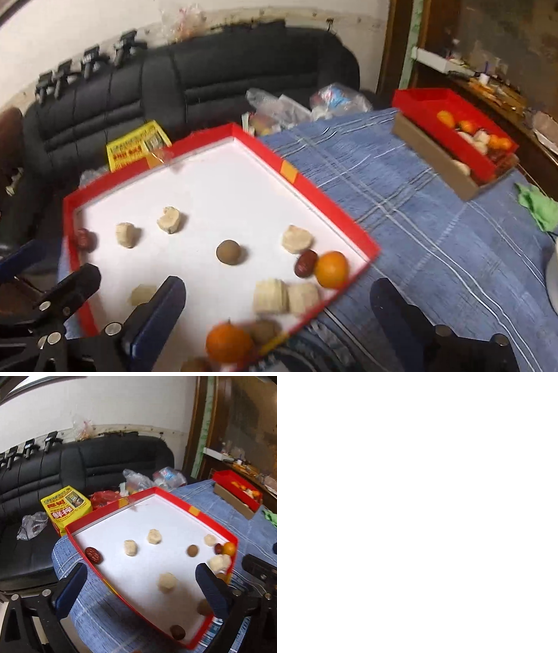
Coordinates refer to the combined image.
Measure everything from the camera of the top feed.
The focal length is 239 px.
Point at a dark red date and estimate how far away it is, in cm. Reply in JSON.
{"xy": [305, 263], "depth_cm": 20.3}
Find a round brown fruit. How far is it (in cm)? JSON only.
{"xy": [228, 251], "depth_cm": 20.7}
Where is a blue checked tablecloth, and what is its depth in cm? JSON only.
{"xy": [416, 212], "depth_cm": 26.9}
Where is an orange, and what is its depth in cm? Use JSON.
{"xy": [229, 343], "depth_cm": 14.5}
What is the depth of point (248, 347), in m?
0.150
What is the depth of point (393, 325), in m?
0.082
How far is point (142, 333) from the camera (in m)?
0.067
